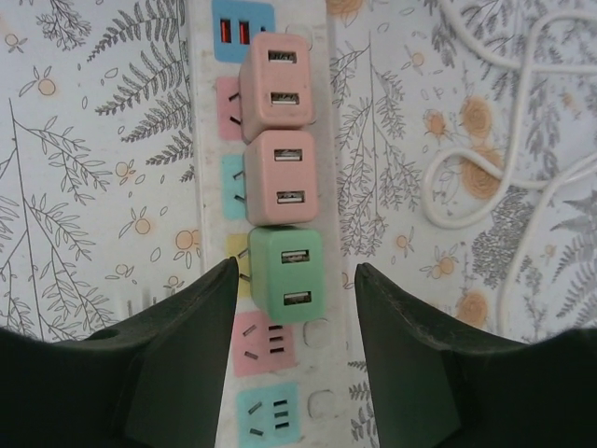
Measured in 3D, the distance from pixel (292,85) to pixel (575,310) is 31.2 centimetres.
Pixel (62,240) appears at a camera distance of 19.7 centimetres.
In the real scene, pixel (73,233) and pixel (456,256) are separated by 25.3 centimetres, point to point.
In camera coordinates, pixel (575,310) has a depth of 30.9 centimetres.
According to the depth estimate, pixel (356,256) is 24.9 centimetres from the camera.
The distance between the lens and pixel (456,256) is 27.3 centimetres.
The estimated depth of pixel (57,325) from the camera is 19.6 centimetres.
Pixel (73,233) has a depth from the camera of 19.9 centimetres.
